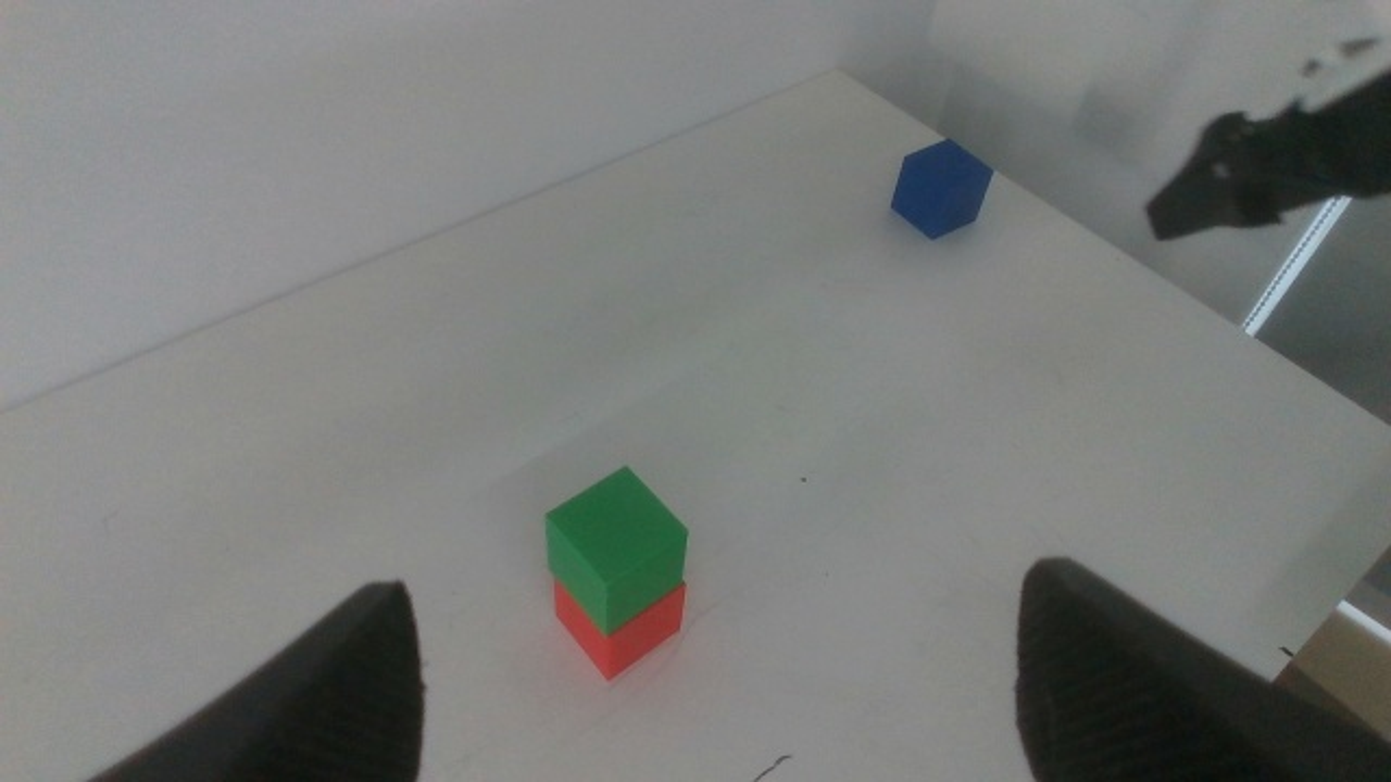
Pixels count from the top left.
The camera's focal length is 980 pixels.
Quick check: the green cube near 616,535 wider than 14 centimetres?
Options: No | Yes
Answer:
No
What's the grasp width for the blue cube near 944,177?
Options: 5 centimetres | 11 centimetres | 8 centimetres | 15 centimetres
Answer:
8 centimetres
